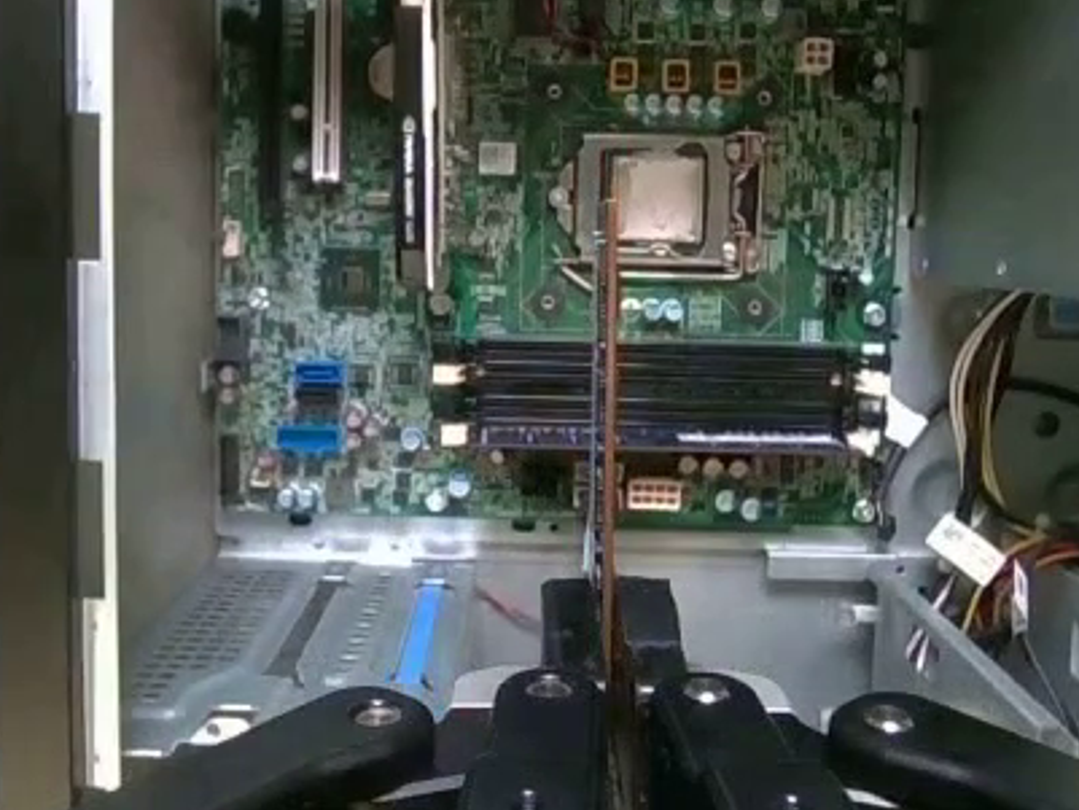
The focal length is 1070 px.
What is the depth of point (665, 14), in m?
0.377
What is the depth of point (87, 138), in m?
0.232
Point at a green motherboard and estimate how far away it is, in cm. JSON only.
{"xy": [695, 47], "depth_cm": 37.9}
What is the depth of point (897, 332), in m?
0.396
